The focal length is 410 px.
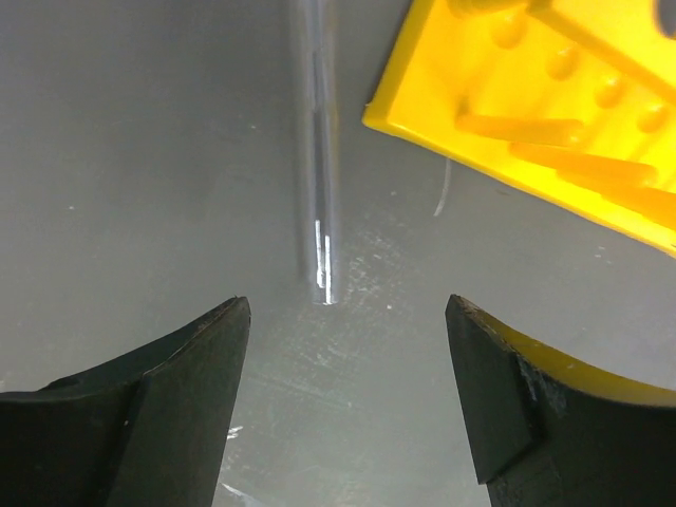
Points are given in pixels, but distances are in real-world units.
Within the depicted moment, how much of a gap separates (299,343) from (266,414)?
0.164ft

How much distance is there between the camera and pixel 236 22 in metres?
0.16

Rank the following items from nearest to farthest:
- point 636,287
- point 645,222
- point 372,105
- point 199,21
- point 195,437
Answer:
point 195,437 < point 199,21 < point 372,105 < point 645,222 < point 636,287

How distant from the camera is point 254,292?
0.20m

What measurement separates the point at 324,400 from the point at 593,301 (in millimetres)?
181

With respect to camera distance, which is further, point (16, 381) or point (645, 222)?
point (645, 222)

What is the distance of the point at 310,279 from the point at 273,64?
0.10 metres

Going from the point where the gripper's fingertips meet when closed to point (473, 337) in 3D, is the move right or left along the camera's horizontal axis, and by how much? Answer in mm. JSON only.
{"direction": "right", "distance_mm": 36}

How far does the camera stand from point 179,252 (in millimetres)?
187

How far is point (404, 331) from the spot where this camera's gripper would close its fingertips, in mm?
95

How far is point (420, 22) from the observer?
0.16 meters

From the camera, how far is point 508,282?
9.40 inches

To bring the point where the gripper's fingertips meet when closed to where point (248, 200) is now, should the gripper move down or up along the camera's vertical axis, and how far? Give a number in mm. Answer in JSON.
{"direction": "up", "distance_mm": 43}

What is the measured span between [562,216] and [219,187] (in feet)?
0.60

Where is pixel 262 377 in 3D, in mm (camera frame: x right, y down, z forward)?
(-44, 67, 224)

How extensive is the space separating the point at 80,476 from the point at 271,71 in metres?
0.15

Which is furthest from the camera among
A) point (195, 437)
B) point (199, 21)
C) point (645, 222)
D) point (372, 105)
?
point (645, 222)

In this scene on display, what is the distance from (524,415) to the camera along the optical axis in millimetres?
82

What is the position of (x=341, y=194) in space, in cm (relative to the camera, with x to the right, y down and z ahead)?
(-0.1, -2.8, 19.5)

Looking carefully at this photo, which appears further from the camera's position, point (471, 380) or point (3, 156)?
point (3, 156)

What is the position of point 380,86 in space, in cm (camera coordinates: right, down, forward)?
(1.6, -7.1, 17.4)

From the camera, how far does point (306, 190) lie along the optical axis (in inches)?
7.47

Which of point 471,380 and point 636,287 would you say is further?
point 636,287

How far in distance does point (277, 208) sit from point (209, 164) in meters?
0.04

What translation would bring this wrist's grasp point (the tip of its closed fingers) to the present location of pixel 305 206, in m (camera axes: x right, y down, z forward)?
(-0.019, -0.041, 0.043)

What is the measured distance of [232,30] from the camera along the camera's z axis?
0.16 metres

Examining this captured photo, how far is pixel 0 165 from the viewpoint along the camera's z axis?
0.16 m
